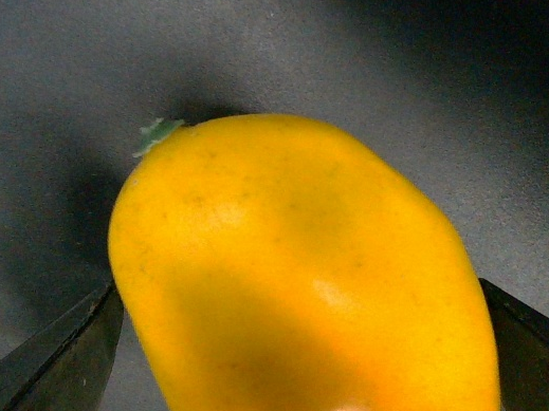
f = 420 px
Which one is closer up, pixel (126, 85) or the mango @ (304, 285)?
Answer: The mango @ (304, 285).
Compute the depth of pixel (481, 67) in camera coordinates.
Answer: 11.1 centimetres.
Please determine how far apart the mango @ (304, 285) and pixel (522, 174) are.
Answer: 8.9 centimetres.
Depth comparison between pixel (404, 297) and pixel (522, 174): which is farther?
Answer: Pixel (522, 174).
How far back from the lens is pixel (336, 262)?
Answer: 6.8 centimetres.
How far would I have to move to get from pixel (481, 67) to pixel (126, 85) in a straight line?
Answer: 9.0 centimetres.
